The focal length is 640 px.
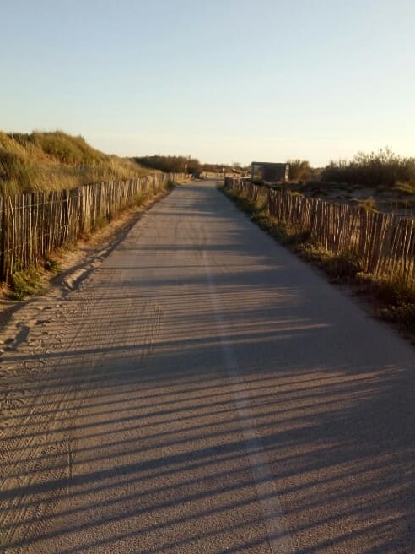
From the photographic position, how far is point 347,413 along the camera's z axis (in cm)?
561

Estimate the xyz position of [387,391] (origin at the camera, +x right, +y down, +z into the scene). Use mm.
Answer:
(1744, 1109, 6272)

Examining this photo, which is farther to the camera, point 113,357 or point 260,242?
point 260,242

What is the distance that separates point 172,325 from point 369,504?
187 inches

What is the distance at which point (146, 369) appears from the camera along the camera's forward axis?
6546mm

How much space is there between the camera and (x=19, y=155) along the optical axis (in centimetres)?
2515

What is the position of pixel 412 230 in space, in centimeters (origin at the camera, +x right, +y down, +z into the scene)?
(351, -80, 1112)

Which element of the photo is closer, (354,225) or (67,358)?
(67,358)

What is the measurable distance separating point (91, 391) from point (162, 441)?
1257 millimetres

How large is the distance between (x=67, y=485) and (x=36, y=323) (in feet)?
15.1

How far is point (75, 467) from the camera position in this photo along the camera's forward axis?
14.3 feet

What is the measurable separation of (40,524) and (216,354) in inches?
149

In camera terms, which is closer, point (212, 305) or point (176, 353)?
point (176, 353)

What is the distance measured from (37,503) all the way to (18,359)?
3.11m

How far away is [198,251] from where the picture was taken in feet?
55.4

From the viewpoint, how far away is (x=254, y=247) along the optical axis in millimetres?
18641

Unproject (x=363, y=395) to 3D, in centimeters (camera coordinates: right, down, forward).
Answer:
(147, 112, 610)

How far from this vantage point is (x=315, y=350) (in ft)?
25.0

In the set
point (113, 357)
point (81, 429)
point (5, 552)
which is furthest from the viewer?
point (113, 357)

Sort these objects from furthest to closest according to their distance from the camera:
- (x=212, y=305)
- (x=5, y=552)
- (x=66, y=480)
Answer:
1. (x=212, y=305)
2. (x=66, y=480)
3. (x=5, y=552)

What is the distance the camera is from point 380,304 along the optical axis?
1048 centimetres

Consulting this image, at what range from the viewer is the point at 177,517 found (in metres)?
3.80

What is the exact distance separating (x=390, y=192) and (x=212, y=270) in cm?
3822
